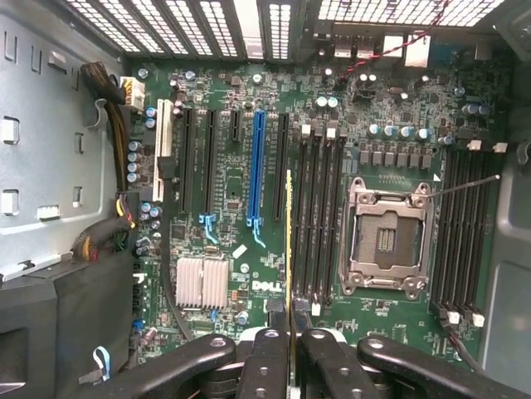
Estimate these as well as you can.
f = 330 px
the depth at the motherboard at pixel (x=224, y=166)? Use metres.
Looks like 0.288 m.
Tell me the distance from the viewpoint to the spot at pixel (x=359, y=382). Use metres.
Around 0.078 m.
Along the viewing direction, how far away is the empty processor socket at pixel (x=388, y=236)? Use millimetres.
It's 283 mm away.
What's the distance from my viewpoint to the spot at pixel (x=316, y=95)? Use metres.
The spot at pixel (x=316, y=95) sits about 0.280 m away.
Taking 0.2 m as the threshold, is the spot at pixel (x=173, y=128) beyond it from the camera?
yep
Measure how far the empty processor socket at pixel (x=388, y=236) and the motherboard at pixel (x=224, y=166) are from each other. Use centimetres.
I'd say 15.6 cm.
